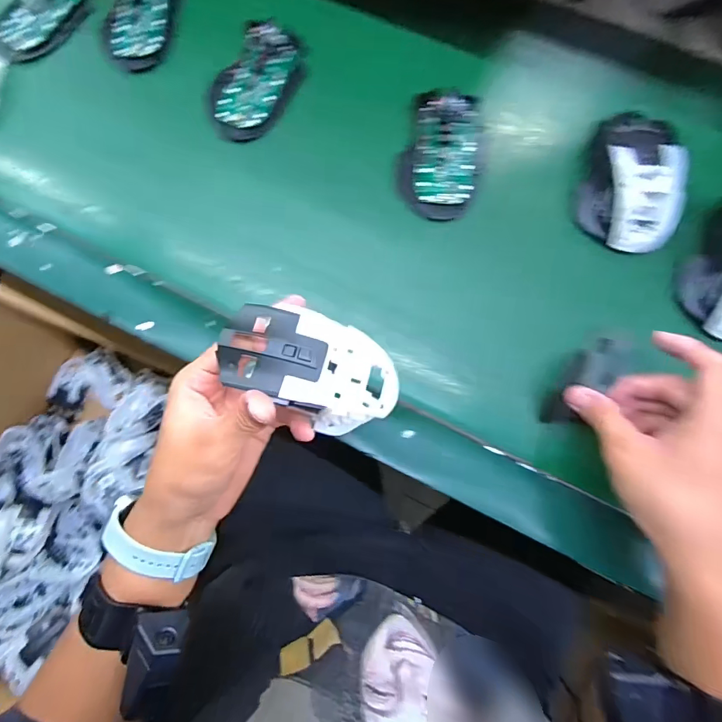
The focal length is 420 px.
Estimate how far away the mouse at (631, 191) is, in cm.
35.0
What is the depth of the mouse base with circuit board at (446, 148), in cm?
36.9
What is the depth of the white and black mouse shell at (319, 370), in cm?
25.9
